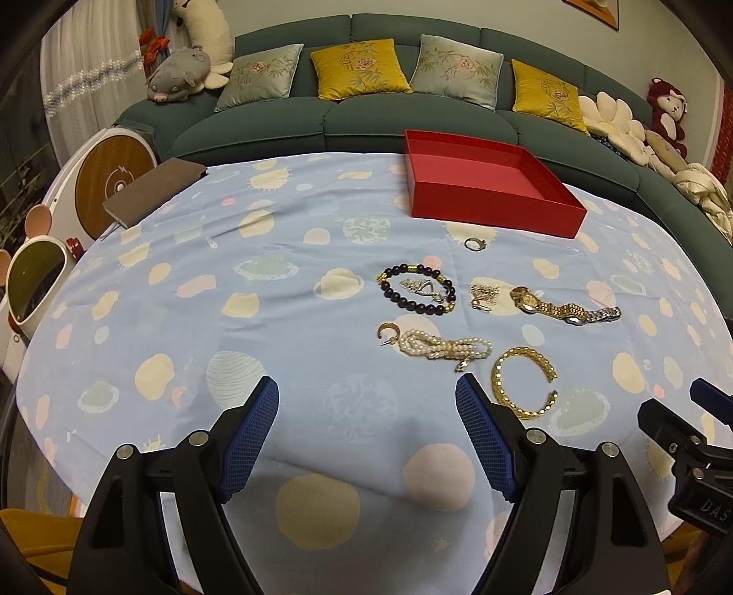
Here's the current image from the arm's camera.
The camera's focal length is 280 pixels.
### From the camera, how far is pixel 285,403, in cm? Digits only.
18.0

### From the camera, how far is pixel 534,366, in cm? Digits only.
19.4

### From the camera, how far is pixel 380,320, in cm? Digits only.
22.6

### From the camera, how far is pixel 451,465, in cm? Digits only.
15.2

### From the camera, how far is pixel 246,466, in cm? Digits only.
7.6

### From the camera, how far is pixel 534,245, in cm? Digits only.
29.3

